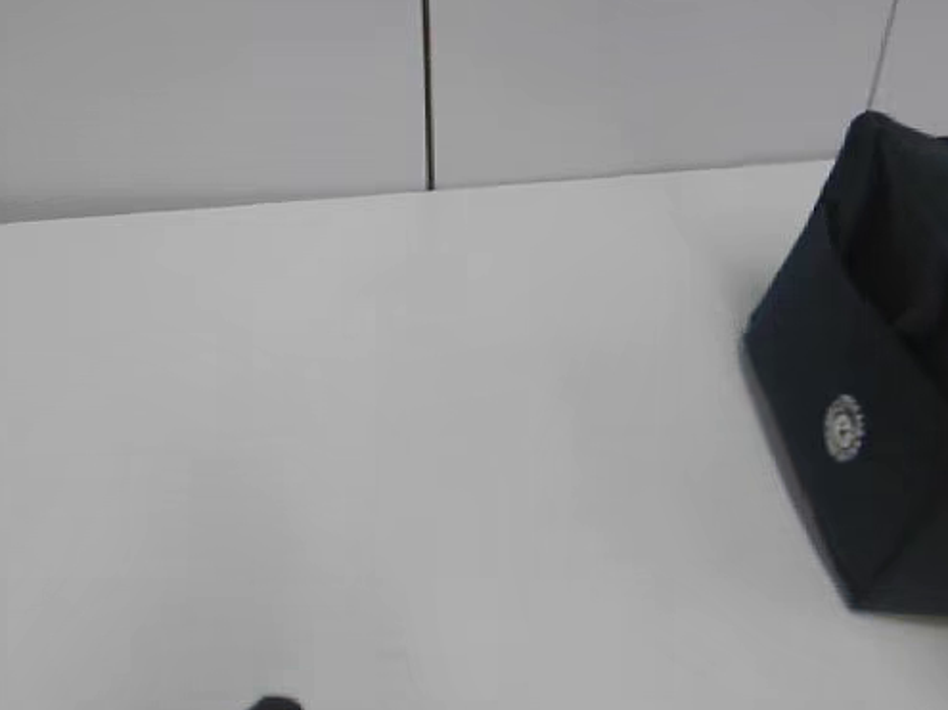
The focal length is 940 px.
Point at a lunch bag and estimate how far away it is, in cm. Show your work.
Pixel: (937, 379)
Endpoints: (925, 134), (925, 617)
Apparent size = 617 − 134 = 483 px
Physical size ≈ 23.9 cm
Distance = focal length × physical size ÷ apparent size = 940 × 23.9 ÷ 483 = 46.5 cm
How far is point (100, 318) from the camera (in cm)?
66.5
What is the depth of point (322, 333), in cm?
65.4
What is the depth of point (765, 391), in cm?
58.5
